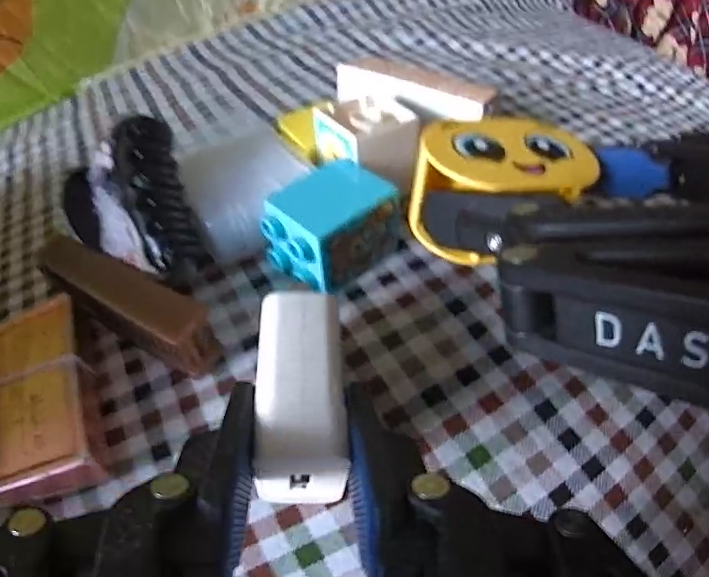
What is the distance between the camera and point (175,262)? 0.157 m.
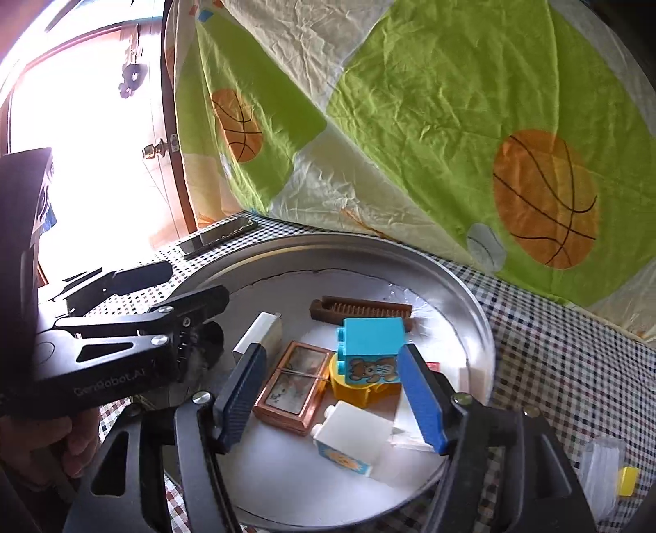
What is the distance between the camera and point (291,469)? 0.134 m.
